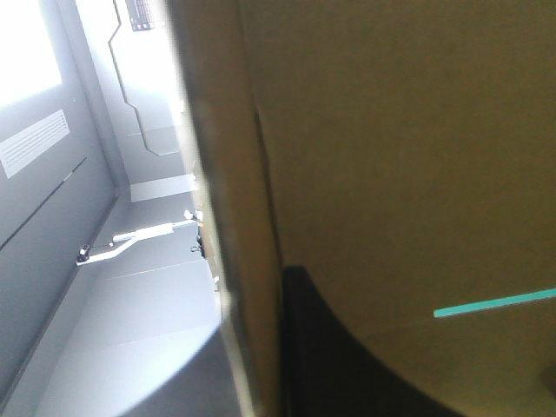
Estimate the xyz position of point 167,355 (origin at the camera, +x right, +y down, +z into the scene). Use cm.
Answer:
(-72.0, 113.2, 289.9)

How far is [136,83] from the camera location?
5.199 metres

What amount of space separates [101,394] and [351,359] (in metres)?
3.045

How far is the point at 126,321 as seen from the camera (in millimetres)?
3184

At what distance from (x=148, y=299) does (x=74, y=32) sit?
3169 mm

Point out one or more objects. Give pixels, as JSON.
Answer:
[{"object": "board", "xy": [391, 130]}]

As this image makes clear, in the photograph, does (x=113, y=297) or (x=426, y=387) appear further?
(x=113, y=297)

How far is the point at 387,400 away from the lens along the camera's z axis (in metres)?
0.061

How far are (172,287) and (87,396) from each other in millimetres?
1017

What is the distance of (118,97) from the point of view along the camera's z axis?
5105 millimetres

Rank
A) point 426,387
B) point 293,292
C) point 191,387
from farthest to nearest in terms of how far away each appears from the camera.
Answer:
1. point 426,387
2. point 293,292
3. point 191,387

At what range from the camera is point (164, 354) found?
114.45 inches

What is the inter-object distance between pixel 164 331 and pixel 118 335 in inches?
12.58

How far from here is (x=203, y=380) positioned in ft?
0.222

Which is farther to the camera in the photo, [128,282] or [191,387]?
[128,282]

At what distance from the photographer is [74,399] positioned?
262.0 cm

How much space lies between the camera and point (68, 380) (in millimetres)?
2741

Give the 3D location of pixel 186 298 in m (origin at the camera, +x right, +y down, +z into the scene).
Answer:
(-0.694, 0.875, 3.381)
